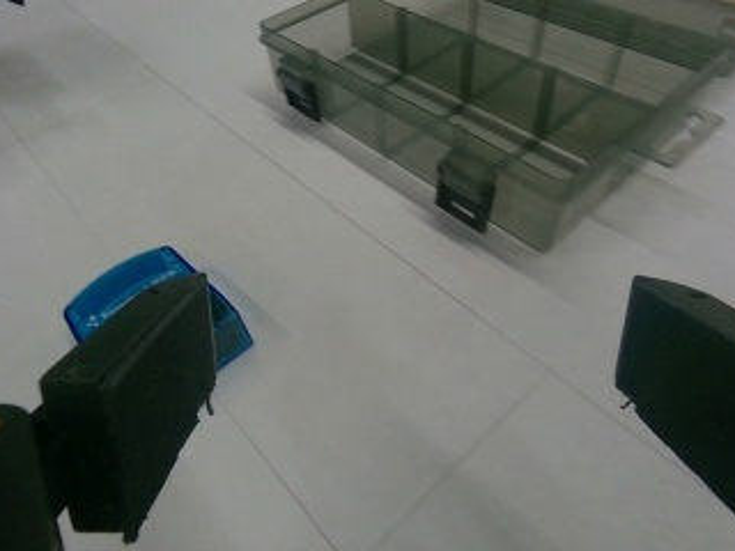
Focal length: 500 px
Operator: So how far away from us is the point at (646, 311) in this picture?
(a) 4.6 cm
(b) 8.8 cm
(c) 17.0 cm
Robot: b
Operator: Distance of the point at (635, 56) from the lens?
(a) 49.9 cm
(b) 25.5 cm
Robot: b
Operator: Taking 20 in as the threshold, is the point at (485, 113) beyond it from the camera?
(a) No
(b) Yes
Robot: a
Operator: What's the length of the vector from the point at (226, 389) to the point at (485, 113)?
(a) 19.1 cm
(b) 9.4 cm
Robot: a
